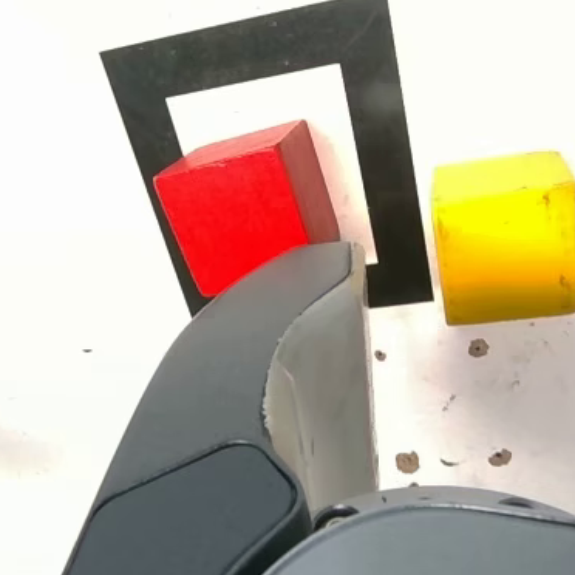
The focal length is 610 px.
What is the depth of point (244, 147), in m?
0.178
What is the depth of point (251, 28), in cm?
19.1
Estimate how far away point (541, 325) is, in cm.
22.6
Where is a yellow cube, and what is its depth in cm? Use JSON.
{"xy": [507, 238], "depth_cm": 16.9}
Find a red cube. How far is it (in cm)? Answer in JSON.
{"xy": [240, 214], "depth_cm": 17.7}
